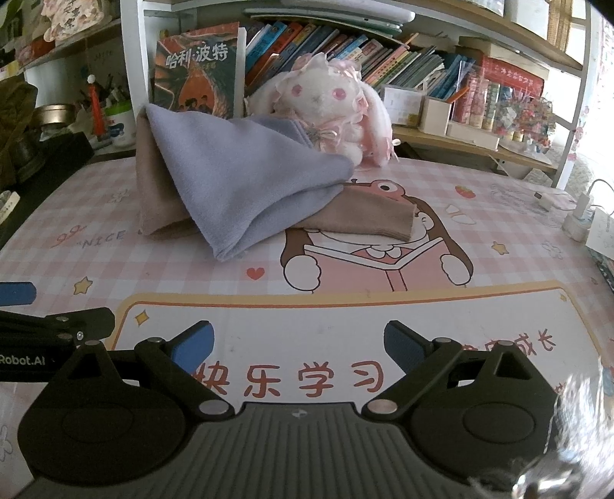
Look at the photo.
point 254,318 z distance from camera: 224 millimetres
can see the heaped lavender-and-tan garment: yep
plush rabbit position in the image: 326,103
